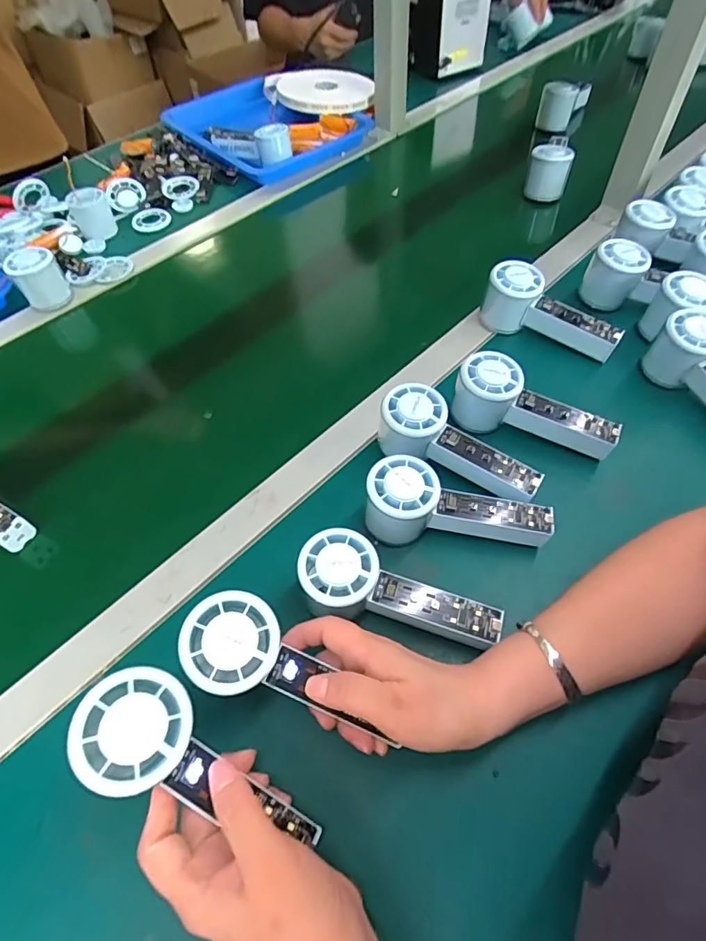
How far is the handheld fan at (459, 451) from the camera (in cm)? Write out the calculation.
Edges: (380, 415), (544, 475)
True size ≈ 16.0 cm
Size in pixels = √((544 − 380)² + (475 − 415)²) = 175 px
Focal length ≈ 490 px
Distance from the camera = focal length × true size / size in pixels = 490 × 16.0 / 175 = 44.8 cm
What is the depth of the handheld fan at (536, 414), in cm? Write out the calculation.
Edges: (455, 388), (622, 425)
True size ≈ 16.6 cm
Size in pixels = √((622 − 455)² + (425 − 388)²) = 171 px
Distance from the camera = focal length × true size / size in pixels = 490 × 16.6 / 171 = 47.6 cm
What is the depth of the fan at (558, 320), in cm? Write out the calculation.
Edges: (485, 293), (624, 332)
True size ≈ 16.2 cm
Size in pixels = √((624 − 485)² + (332 − 293)²) = 144 px
Distance from the camera = focal length × true size / size in pixels = 490 × 16.2 / 144 = 55.1 cm
